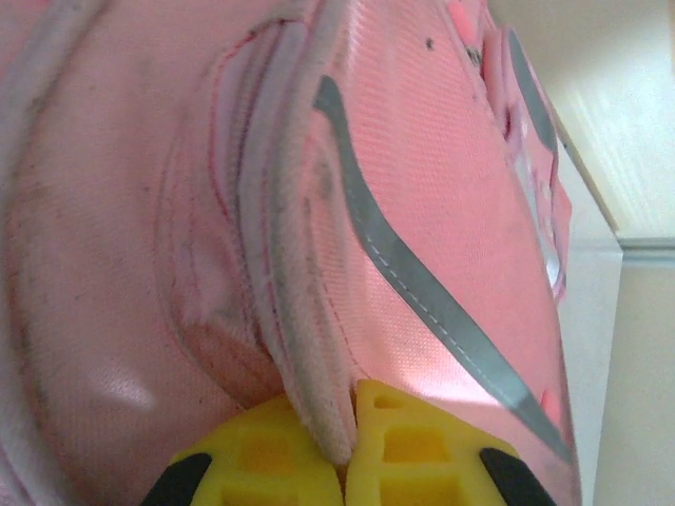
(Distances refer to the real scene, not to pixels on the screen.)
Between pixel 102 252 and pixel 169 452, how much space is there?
0.133 ft

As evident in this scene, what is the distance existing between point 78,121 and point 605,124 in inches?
24.08

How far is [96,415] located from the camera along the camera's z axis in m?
0.072

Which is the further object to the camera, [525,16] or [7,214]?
[525,16]

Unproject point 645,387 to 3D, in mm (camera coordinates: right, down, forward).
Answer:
(496, 218, 661)

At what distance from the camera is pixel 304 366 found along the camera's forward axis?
67 mm

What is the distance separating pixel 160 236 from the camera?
0.080 meters

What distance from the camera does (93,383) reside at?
0.072 meters

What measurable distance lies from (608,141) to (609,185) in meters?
0.108

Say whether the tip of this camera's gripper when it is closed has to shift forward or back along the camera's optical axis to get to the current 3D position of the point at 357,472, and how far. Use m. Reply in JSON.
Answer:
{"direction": "back", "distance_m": 0.035}

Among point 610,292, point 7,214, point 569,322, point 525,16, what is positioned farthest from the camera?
point 610,292

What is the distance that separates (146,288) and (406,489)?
0.057 m

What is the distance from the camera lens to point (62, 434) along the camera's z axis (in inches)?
2.74

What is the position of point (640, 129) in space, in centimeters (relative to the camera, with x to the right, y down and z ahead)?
(37.9, -15.4, 51.4)

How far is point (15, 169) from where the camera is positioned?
0.219ft

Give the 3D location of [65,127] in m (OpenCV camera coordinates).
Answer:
(-0.048, -0.022, 0.072)

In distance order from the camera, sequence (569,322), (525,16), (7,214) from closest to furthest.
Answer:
(7,214) → (525,16) → (569,322)

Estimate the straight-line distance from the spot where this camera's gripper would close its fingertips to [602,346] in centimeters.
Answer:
69.4

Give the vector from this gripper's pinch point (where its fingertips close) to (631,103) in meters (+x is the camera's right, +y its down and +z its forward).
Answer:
(0.344, -0.210, 0.390)

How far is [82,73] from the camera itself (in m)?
0.075

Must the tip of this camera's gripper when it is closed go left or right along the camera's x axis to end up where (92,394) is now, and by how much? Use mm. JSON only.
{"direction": "left", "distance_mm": 45}

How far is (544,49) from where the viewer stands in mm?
451

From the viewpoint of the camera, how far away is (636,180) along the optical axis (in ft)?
1.982

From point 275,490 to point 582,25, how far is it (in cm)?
51.1

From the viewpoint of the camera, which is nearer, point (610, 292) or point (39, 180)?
point (39, 180)

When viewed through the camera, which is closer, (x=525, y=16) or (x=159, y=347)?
(x=159, y=347)

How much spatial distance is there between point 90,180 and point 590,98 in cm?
57.3
